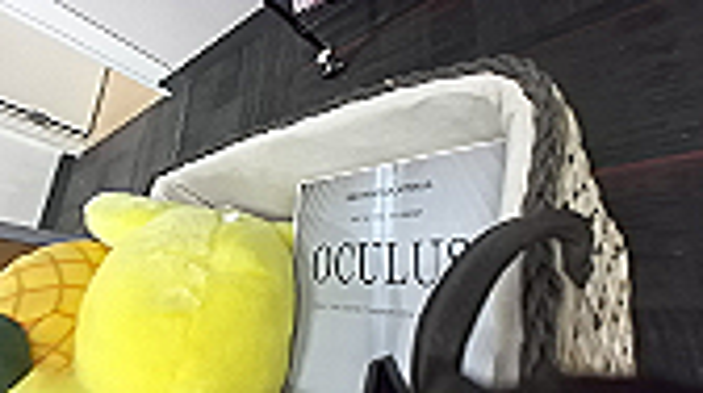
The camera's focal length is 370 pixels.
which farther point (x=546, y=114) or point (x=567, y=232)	point (x=546, y=114)
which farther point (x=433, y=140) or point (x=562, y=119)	point (x=433, y=140)
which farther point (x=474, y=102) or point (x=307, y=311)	point (x=307, y=311)
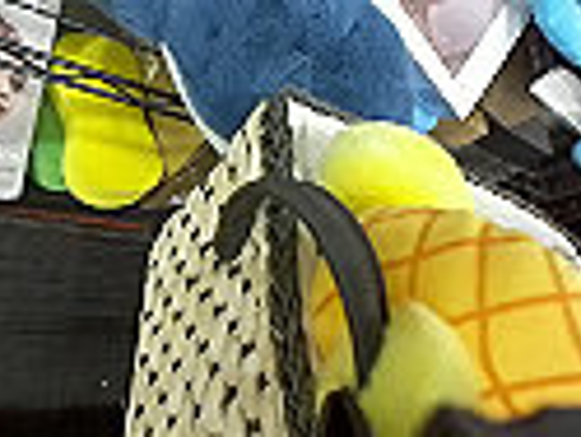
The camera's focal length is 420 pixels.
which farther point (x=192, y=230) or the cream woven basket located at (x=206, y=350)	point (x=192, y=230)
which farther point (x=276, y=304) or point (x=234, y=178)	point (x=234, y=178)
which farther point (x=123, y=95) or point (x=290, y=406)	point (x=123, y=95)
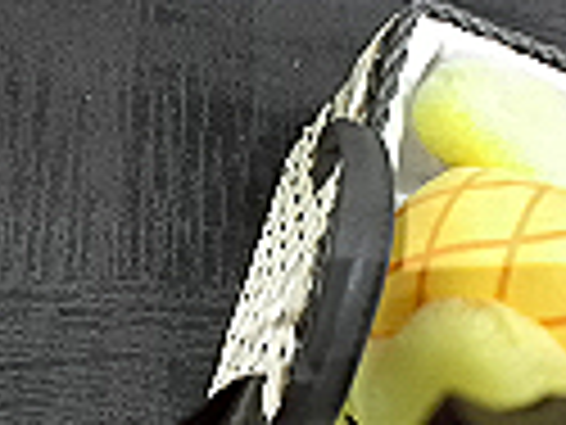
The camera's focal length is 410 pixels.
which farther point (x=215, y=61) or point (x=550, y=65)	point (x=215, y=61)
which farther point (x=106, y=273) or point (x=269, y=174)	point (x=269, y=174)
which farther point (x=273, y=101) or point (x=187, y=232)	point (x=273, y=101)
